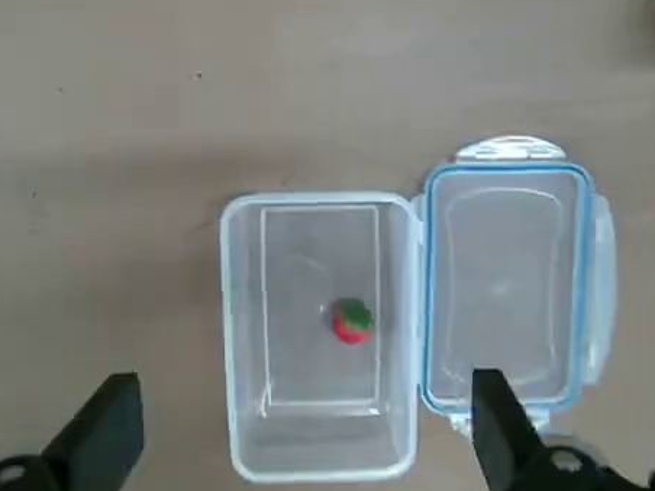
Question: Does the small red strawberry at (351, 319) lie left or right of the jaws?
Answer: right

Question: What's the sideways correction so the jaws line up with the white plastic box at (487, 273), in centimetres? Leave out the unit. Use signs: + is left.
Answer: -12.2

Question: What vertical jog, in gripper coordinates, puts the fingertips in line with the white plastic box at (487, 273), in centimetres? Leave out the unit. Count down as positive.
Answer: 5.3

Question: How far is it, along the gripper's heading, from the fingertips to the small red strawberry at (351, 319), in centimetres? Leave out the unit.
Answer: 26.6

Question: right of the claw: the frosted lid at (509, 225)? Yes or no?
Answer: Yes.

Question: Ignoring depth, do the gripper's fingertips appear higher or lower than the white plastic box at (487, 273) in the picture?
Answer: Lower.

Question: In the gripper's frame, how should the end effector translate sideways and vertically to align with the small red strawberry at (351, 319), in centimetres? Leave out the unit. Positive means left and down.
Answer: [-1.4, 8.5]

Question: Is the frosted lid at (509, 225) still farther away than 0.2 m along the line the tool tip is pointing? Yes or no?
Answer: Yes.

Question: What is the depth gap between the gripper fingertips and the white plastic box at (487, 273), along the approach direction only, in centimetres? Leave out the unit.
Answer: 28.2

